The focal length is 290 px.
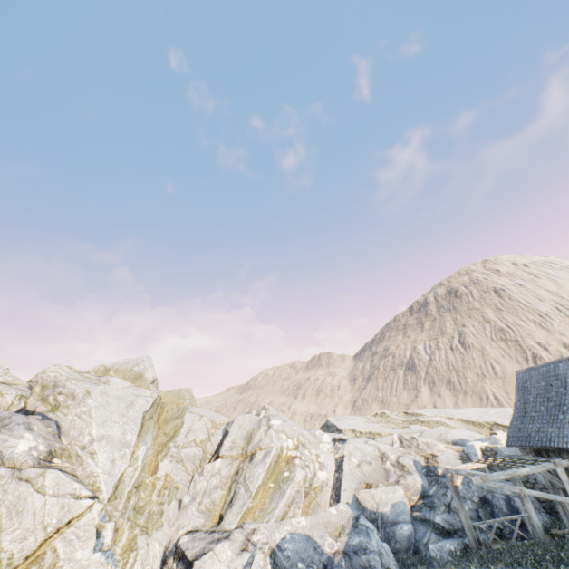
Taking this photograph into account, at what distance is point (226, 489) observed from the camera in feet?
48.6

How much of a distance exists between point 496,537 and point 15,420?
21.9m

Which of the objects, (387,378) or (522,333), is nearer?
(522,333)

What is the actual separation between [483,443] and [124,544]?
2070cm

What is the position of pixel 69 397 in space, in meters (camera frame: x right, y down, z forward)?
(-12.26, 6.46, 16.46)

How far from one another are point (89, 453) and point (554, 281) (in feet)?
332

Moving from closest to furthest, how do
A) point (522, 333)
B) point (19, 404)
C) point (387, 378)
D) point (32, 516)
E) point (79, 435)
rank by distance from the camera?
point (32, 516) → point (79, 435) → point (19, 404) → point (522, 333) → point (387, 378)

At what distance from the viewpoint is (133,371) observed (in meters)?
20.7

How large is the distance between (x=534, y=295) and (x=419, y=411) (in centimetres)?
6438

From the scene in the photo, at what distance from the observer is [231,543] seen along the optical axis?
11.7m

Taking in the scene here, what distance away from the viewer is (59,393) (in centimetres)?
1668

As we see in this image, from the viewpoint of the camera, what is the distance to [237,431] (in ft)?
59.5

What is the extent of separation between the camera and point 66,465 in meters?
13.5

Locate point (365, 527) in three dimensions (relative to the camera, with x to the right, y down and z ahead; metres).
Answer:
(3.36, 10.13, 11.95)

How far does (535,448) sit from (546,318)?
2715 inches

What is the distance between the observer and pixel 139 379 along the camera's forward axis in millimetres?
20378

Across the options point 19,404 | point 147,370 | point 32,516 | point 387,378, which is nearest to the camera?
point 32,516

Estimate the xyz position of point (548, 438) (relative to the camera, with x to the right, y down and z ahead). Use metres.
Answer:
(10.45, 6.14, 11.43)

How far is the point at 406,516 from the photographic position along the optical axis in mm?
13976

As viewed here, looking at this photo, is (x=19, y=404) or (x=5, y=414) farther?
(x=19, y=404)

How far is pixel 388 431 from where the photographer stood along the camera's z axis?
2644 centimetres

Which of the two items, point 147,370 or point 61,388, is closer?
point 61,388

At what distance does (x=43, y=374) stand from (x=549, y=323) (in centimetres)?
8389
